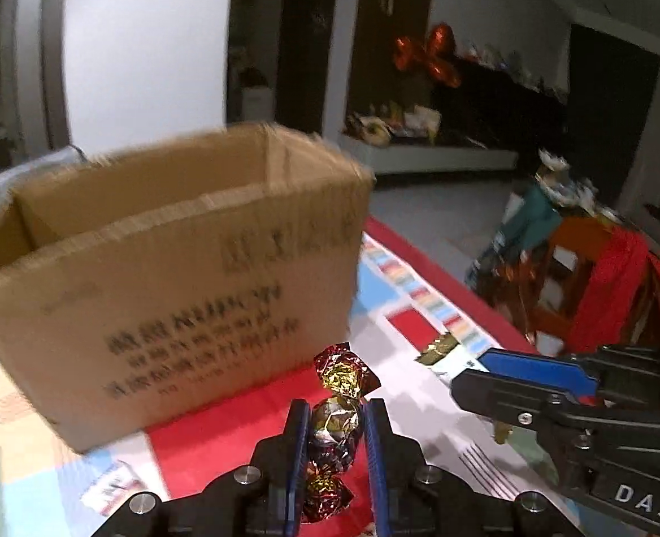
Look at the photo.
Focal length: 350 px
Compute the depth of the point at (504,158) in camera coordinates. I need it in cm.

302.0 cm, roughly.

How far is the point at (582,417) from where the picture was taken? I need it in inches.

I'd estimate 3.2 in.

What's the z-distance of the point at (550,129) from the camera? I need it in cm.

I'd estimate 342.1 cm.

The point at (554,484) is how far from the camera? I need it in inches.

The camera is 7.3 in from the point at (554,484).

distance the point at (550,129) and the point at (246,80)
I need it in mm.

Estimated: 3516 mm.

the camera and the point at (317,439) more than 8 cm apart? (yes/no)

yes

